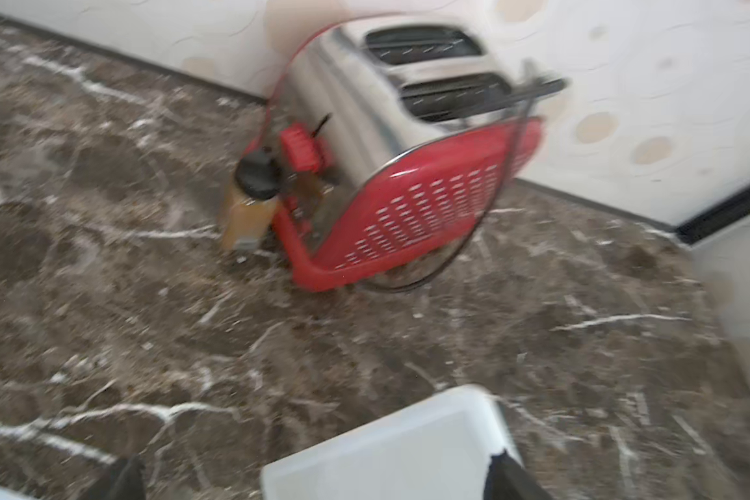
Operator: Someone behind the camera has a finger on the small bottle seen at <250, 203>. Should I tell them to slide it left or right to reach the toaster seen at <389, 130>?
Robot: right
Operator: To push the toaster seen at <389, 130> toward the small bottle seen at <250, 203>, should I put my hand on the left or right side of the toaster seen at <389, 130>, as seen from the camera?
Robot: right
